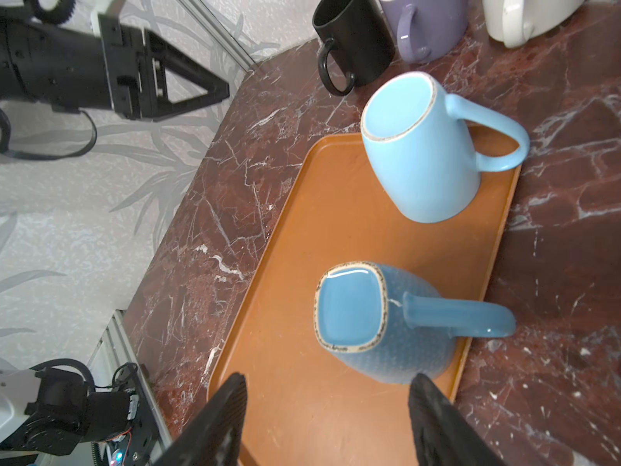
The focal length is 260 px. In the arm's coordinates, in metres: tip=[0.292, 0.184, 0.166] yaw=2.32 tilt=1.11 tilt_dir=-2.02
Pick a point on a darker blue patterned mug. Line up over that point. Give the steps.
Darker blue patterned mug: at (380, 322)
Going straight down, the gripper lands at: (439, 389)
Error right in the picture: about 0.004 m
Error up in the picture: about 0.028 m
Picture right, in the arm's axes = (cos(yaw), sin(yaw)) = (cos(2.32), sin(2.32)) = (-0.681, 0.732)
Picture up, in the arm's axes = (-sin(yaw), cos(yaw)) = (-0.732, -0.681)
Move = error right * picture right + error up * picture up = 0.004 * (-0.681, 0.732) + 0.028 * (-0.732, -0.681) = (-0.023, -0.016) m
New position = tip + move = (0.292, 0.184) + (-0.023, -0.016) = (0.269, 0.168) m
Length of the move = sqrt((-0.023)^2 + (-0.016)^2) = 0.028 m
Lined up already (within 0.02 m)? 0.028 >= 0.02, so no
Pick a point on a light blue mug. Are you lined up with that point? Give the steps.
Light blue mug: at (420, 161)
Going straight down, the gripper lands at: (439, 389)
Error right in the picture: about 0.038 m (measured in the arm's xy plane; from this camera angle, the point appears left of the landing spot)
Error up in the picture: about 0.134 m
Picture right, in the arm's axes = (cos(yaw), sin(yaw)) = (cos(2.32), sin(2.32)) = (-0.681, 0.732)
Picture up, in the arm's axes = (-sin(yaw), cos(yaw)) = (-0.732, -0.681)
Move = error right * picture right + error up * picture up = 0.038 * (-0.681, 0.732) + 0.134 * (-0.732, -0.681) = (-0.124, -0.063) m
New position = tip + move = (0.292, 0.184) + (-0.124, -0.063) = (0.168, 0.121) m
Length of the move = sqrt((-0.124)^2 + (-0.063)^2) = 0.139 m
Lined up (within 0.02 m)? 0.139 >= 0.02, so no
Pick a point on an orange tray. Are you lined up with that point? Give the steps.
Orange tray: at (303, 242)
Going straight down, the gripper lands at: (439, 389)
Error right in the picture: about -0.137 m
Error up in the picture: about 0.162 m
Picture right, in the arm's axes = (cos(yaw), sin(yaw)) = (cos(2.32), sin(2.32)) = (-0.681, 0.732)
Picture up, in the arm's axes = (-sin(yaw), cos(yaw)) = (-0.732, -0.681)
Move = error right * picture right + error up * picture up = -0.137 * (-0.681, 0.732) + 0.162 * (-0.732, -0.681) = (-0.025, -0.211) m
New position = tip + move = (0.292, 0.184) + (-0.025, -0.211) = (0.267, -0.027) m
Length of the move = sqrt((-0.025)^2 + (-0.211)^2) = 0.212 m
Lined up (within 0.02 m)? 0.212 >= 0.02, so no
